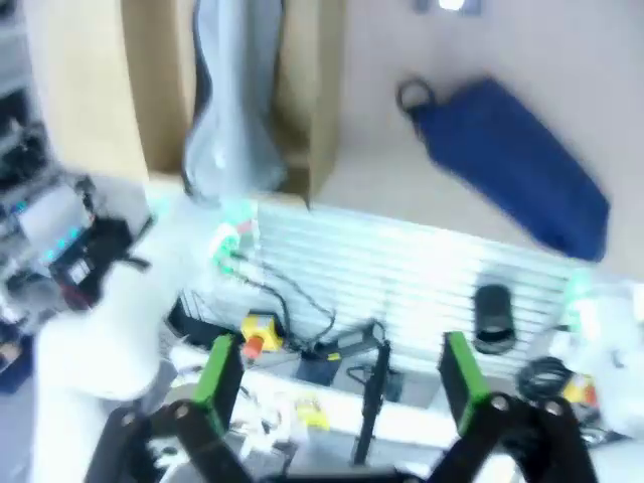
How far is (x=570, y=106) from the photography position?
0.268 metres

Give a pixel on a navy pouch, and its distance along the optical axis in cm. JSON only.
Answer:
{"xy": [519, 166], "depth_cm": 24.3}

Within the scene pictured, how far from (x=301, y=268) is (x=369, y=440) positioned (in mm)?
336

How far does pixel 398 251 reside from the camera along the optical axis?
603 millimetres

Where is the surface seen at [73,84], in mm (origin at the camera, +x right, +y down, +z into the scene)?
(-287, -190, 318)

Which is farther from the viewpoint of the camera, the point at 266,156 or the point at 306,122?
the point at 306,122

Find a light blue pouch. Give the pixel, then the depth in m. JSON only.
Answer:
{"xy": [232, 112], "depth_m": 0.244}

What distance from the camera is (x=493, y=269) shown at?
58.1cm

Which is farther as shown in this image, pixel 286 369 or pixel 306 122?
pixel 286 369

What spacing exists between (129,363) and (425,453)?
0.817 m

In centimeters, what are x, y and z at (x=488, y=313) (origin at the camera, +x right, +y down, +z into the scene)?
(28.4, 11.1, 56.6)

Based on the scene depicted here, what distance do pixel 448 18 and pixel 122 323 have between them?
1.658ft

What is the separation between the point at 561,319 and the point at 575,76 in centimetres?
51.0

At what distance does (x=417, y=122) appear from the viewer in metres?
0.305

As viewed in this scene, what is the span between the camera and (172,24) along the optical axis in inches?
12.09

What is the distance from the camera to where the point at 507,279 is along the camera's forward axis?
0.588 m

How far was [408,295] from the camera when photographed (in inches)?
26.10

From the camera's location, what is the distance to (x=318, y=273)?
0.678 m

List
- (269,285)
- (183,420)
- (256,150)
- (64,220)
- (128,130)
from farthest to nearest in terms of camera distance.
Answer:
(64,220) → (269,285) → (128,130) → (256,150) → (183,420)
